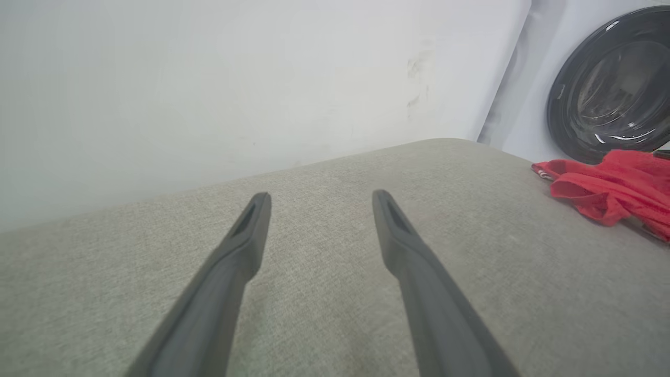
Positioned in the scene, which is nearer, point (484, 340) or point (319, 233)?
point (484, 340)

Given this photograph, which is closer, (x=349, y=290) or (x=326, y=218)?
(x=349, y=290)

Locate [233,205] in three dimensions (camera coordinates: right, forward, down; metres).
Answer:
(-0.094, 0.242, 0.024)

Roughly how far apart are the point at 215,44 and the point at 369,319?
15.81 inches

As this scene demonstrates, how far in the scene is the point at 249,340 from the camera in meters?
0.132

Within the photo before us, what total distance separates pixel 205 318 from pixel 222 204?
7.72 inches

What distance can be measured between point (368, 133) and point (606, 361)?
0.511 m

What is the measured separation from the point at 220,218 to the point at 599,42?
3.207 ft

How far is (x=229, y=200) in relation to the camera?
9.82 inches

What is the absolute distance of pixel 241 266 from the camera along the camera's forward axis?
0.249 ft

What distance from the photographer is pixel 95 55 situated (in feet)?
0.958

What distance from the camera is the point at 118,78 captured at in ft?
1.033

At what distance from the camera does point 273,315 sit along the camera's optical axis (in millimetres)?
145

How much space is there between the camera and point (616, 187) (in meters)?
0.273

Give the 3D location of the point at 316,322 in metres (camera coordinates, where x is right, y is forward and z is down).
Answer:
(-0.010, 0.144, 0.081)

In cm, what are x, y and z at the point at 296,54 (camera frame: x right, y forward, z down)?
(-6.3, 43.2, -21.2)

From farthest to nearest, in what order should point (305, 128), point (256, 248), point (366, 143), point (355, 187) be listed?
point (366, 143) > point (305, 128) > point (355, 187) > point (256, 248)

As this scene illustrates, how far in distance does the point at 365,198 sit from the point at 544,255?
0.165m

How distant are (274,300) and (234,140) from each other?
35.0 cm

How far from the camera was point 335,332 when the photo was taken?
0.459 ft

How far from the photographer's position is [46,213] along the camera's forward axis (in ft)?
1.053

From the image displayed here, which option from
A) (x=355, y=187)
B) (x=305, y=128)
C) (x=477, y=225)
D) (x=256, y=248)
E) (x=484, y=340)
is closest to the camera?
(x=484, y=340)

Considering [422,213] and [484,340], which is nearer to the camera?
[484,340]
